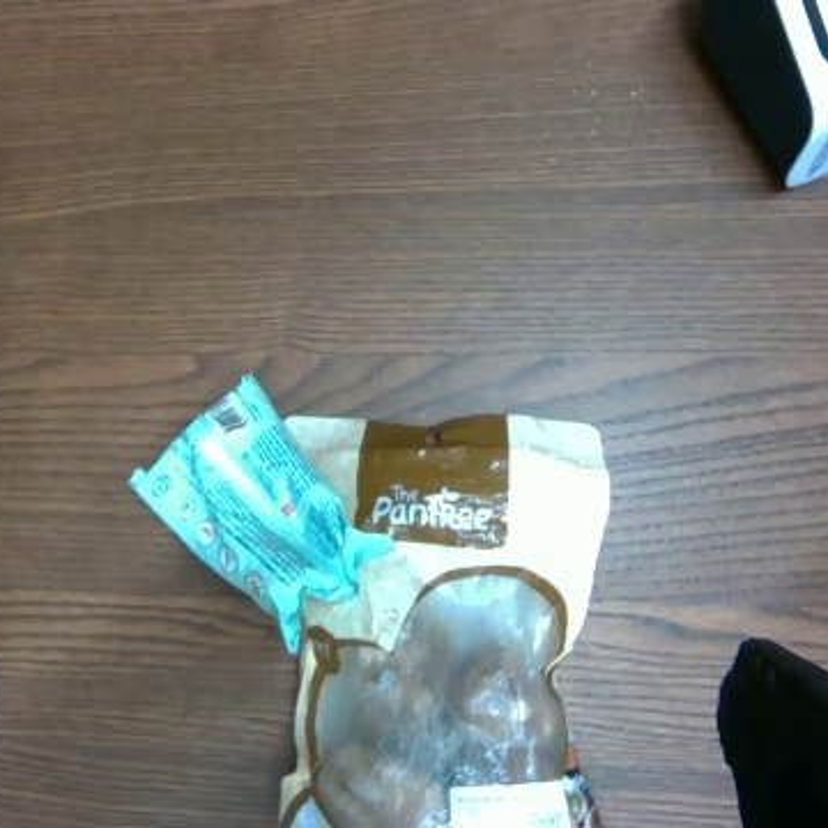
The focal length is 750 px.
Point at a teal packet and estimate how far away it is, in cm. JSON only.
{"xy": [233, 491], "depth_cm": 33.5}
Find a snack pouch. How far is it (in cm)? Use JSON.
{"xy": [433, 723], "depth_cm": 31.3}
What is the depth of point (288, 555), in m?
0.31
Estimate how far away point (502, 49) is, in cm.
40.8
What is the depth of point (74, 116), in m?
0.42
